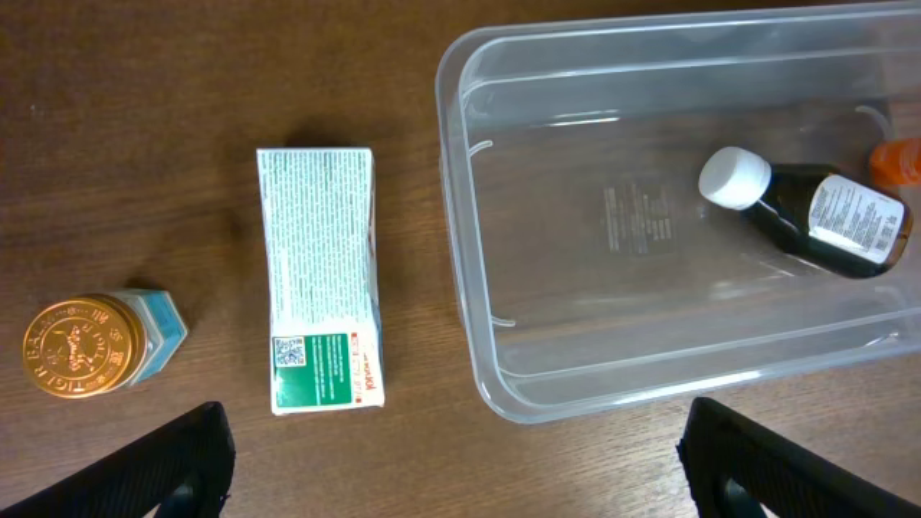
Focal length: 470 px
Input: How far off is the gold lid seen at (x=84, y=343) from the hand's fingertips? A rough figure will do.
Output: 16 cm
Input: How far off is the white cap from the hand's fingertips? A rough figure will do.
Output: 22 cm
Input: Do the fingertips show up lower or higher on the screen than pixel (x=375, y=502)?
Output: higher
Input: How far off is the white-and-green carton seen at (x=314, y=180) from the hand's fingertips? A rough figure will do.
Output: 15 cm
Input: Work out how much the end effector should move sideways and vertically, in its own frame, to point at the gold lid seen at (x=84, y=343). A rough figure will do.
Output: 14 cm left / 3 cm down
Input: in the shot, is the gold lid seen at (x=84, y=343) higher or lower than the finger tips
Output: higher
